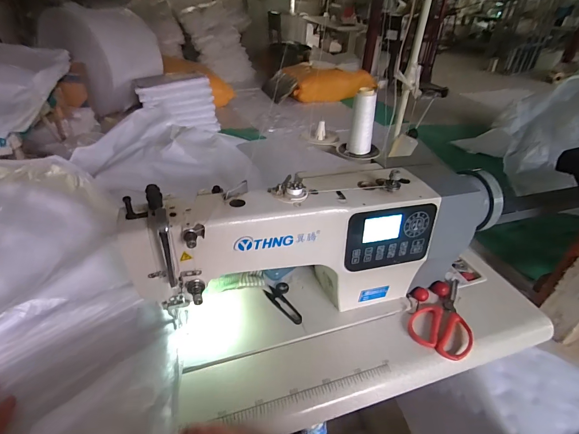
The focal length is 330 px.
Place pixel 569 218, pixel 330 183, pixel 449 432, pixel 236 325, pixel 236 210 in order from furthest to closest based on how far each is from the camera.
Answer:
pixel 569 218, pixel 449 432, pixel 236 325, pixel 330 183, pixel 236 210

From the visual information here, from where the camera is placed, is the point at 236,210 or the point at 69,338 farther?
the point at 69,338

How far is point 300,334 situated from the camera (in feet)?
1.839

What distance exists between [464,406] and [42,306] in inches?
33.94

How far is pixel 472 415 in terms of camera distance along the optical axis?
0.729 m

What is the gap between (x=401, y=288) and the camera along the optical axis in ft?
2.073

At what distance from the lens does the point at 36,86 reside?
2.083 m

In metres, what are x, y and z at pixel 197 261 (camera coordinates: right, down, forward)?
(-0.123, 0.059, 0.441)

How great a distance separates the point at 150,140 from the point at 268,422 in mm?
1211

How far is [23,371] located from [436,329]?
25.70 inches

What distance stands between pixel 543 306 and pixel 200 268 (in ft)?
5.604

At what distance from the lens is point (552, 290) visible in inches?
57.17

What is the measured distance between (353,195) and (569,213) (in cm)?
138.4

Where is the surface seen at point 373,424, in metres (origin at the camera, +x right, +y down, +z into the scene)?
(0.281, 0.700, 1.111)

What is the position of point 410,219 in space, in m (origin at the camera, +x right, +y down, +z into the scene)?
(0.186, 0.004, 0.508)

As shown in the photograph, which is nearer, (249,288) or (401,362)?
(401,362)

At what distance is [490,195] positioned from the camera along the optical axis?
1.888 ft

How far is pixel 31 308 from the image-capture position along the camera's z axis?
0.502 meters

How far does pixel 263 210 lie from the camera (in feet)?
1.484

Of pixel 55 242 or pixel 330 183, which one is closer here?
pixel 330 183

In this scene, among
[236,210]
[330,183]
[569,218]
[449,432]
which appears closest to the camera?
[236,210]

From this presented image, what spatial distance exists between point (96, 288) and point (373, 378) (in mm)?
474

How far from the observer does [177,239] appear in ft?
1.353
